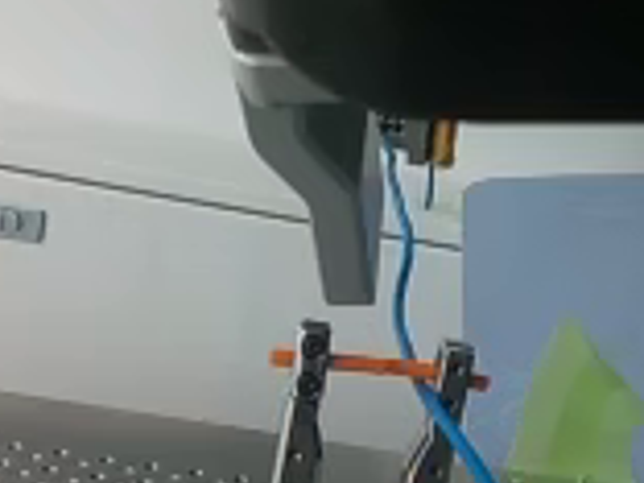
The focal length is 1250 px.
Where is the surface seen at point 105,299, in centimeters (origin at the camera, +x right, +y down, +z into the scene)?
(-18.1, 4.9, 109.7)

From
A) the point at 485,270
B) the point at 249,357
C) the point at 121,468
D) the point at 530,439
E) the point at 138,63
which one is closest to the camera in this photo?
the point at 121,468

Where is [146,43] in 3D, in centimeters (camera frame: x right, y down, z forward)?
(-17.6, -20.1, 131.1)

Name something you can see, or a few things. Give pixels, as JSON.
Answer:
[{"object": "thin orange bar", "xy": [373, 365]}]

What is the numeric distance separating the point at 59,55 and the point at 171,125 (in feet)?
0.423

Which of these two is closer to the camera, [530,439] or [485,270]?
[530,439]

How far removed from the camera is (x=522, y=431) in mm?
669

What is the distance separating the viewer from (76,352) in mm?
1104

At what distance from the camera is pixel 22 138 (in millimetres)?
1117

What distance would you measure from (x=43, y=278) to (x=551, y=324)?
16.92 inches

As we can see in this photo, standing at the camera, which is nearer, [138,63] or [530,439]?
[530,439]

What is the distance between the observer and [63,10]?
1312 millimetres

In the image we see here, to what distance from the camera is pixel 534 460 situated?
2.176 feet

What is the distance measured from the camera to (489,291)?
1.009 meters

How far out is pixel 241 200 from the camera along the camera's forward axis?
1082 mm

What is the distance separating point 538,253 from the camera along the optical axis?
104.3 cm

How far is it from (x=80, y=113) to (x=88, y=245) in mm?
248

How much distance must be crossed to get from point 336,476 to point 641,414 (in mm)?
176
